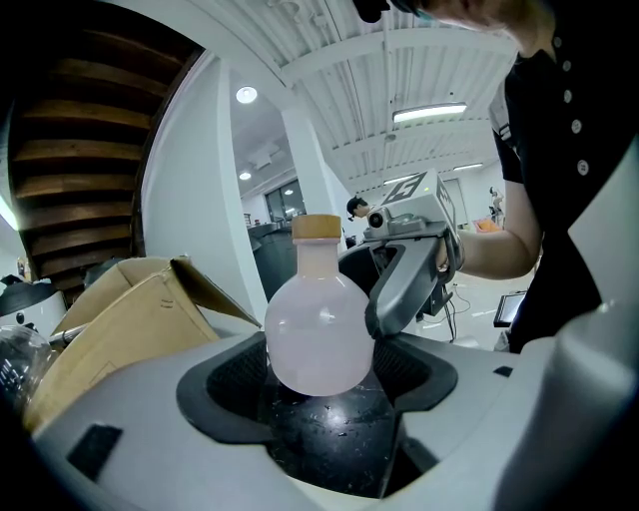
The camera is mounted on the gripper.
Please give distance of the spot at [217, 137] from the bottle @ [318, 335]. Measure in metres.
0.91
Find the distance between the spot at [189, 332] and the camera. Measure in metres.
0.17
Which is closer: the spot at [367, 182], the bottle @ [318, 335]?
bottle @ [318, 335]
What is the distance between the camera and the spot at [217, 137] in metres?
0.53
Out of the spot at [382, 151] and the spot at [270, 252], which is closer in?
spot at [270, 252]
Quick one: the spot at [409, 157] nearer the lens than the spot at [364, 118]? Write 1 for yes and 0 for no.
0
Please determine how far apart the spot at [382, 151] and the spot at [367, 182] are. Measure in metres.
1.52
